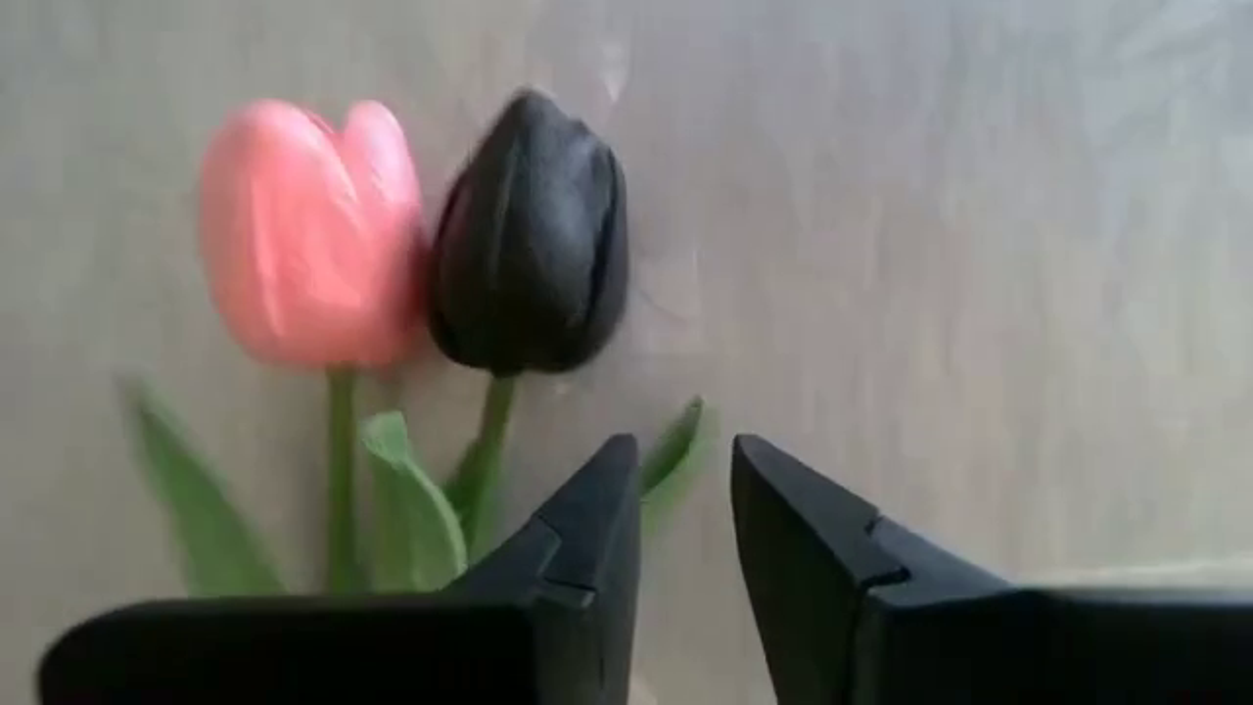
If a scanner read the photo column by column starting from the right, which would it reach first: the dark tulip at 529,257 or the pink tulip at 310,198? The dark tulip
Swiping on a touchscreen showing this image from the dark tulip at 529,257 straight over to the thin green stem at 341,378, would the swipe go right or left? Left
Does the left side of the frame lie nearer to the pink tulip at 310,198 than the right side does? Yes
